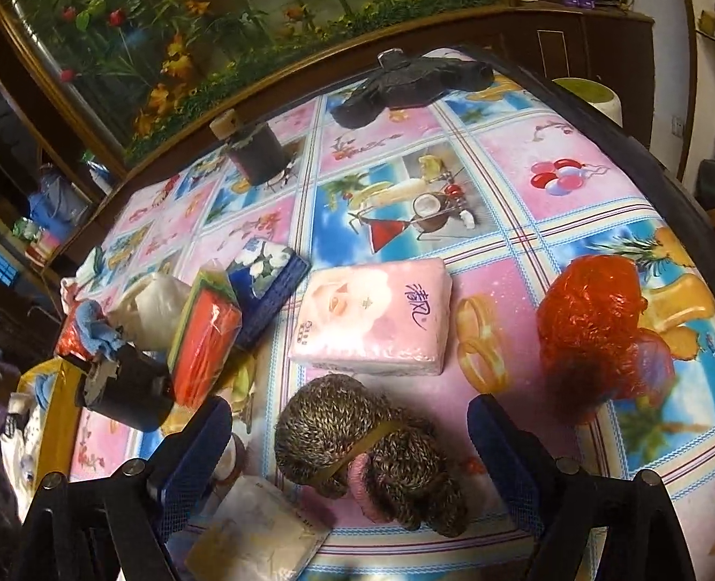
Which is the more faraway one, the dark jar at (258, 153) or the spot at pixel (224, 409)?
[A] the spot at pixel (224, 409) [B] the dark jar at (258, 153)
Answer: B
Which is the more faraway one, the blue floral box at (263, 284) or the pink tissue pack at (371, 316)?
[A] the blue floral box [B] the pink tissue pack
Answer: A
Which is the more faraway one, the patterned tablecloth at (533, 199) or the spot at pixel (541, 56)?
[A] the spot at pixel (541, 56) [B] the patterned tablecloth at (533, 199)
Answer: A
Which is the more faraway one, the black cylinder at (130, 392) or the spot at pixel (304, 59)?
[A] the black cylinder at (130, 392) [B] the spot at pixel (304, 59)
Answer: B
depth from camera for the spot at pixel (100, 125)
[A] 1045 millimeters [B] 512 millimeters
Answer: A
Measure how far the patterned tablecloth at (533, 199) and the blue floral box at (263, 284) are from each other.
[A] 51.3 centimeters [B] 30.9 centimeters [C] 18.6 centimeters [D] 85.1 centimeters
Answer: C
